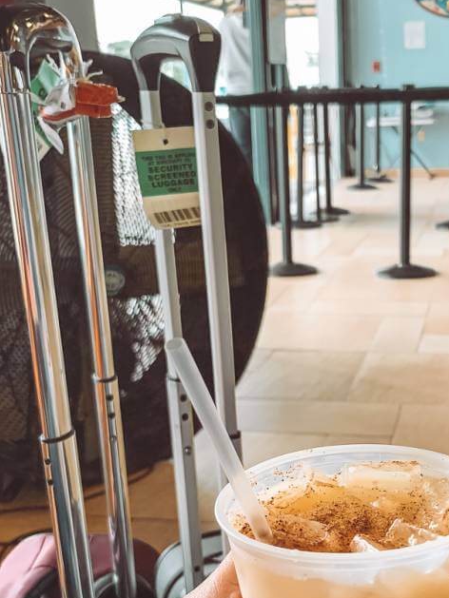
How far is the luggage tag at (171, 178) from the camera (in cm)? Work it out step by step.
Edges: (162, 127), (171, 229)
Physical size ≈ 12.5 cm
Apparent size = √((171 − 162)² + (229 − 127)²) = 102 px
Focal length ≈ 880 px
Distance = focal length × physical size / apparent size = 880 × 12.5 / 102 = 107.8 cm
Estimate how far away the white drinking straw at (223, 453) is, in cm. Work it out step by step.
Edges: (169, 339), (270, 542)
Physical size ≈ 15.1 cm
Apparent size = √((270 − 169)² + (542 − 339)²) = 227 px
Distance = focal length × physical size / apparent size = 880 × 15.1 / 227 = 58.5 cm
